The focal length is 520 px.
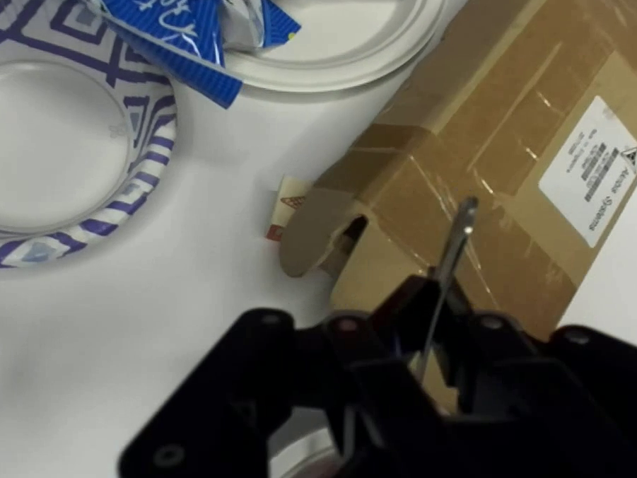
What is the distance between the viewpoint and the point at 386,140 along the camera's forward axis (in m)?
0.252

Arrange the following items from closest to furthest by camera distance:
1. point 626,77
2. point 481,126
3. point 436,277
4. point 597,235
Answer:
point 436,277 → point 481,126 → point 597,235 → point 626,77

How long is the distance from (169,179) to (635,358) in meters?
0.246

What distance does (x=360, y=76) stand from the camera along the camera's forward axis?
31.6 cm

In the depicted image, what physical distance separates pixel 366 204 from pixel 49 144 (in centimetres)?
18.0

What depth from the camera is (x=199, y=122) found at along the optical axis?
1.008 feet

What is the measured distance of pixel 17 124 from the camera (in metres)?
0.284

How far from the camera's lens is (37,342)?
260mm

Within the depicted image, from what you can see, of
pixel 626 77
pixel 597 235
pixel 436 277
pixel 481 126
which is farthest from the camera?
pixel 626 77

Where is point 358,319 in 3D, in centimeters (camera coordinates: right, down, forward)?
(1.0, 2.0, 12.7)

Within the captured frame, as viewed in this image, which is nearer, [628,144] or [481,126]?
[481,126]

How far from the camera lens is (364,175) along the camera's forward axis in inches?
9.48

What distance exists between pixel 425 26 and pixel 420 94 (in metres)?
0.092

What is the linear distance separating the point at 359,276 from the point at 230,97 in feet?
0.315

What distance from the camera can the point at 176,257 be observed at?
284 mm

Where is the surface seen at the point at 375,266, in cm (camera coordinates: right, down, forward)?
(2.6, 1.2, 23.0)

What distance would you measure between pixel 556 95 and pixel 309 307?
178 millimetres

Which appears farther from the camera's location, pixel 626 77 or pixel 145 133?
pixel 626 77

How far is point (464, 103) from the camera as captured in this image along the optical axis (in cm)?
25.6

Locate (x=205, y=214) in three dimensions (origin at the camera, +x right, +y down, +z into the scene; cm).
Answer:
(-6.4, -1.4, 29.4)

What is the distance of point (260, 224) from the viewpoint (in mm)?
299

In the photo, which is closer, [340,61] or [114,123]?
[114,123]

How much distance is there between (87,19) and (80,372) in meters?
0.183
